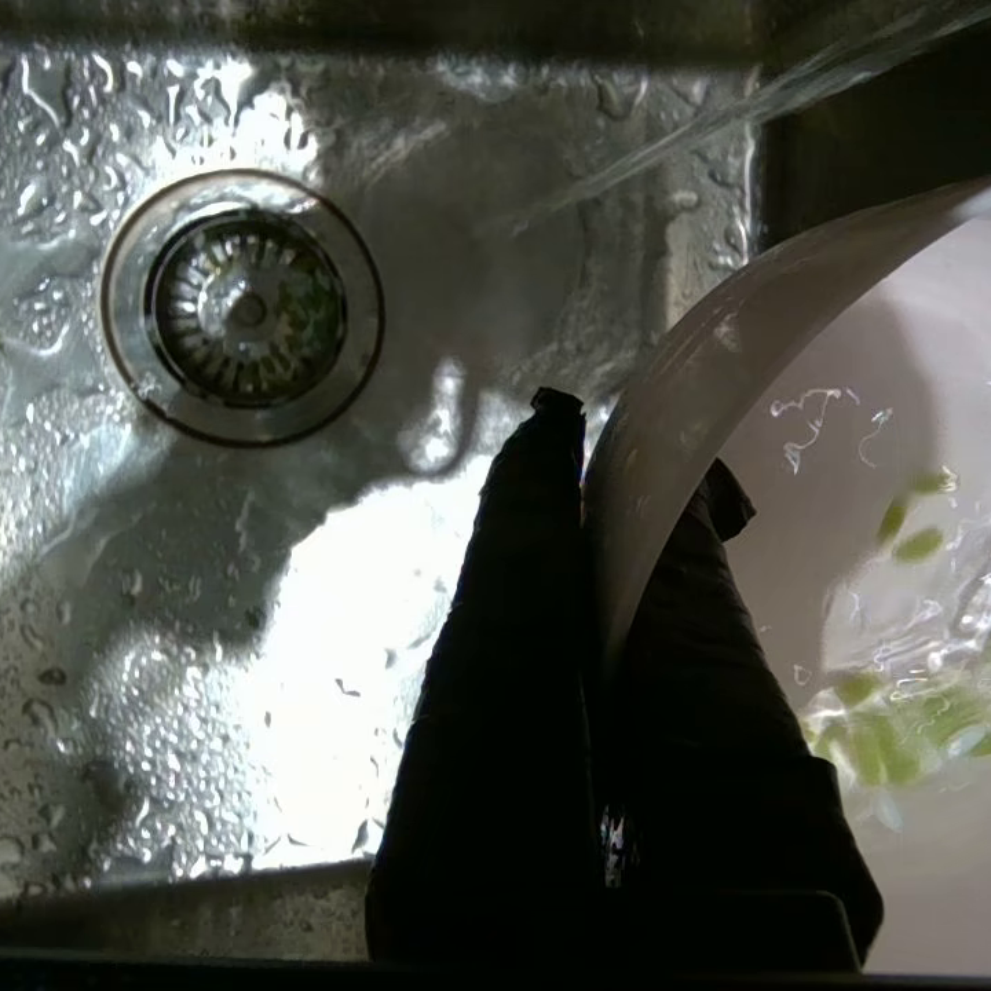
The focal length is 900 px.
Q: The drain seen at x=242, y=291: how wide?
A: 0.123 m
